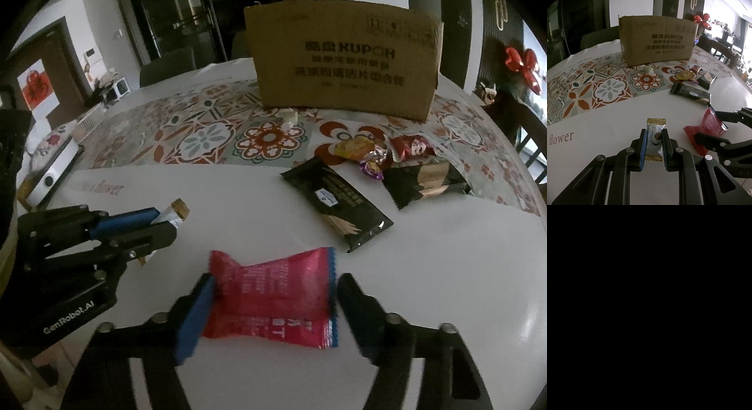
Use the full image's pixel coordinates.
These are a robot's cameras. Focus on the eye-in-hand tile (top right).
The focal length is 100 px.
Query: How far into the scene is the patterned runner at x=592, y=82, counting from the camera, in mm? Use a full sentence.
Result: The estimated depth of the patterned runner at x=592, y=82 from the camera is 230 millimeters.
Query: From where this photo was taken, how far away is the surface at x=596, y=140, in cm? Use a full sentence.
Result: The range from the camera to the surface at x=596, y=140 is 13.2 centimeters.
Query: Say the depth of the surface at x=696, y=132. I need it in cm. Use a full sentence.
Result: From where the picture was taken, the surface at x=696, y=132 is about 12.4 centimeters away.
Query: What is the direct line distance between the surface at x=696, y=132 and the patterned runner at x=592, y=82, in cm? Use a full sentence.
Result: The estimated distance from the patterned runner at x=592, y=82 to the surface at x=696, y=132 is 26.9 centimeters.
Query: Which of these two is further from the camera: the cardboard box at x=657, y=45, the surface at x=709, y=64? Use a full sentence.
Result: Of the two, the cardboard box at x=657, y=45 and the surface at x=709, y=64, the farther is the surface at x=709, y=64.
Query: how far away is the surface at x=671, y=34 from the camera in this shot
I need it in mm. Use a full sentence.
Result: Along the camera's viewing axis, the surface at x=671, y=34 is 222 millimeters out.
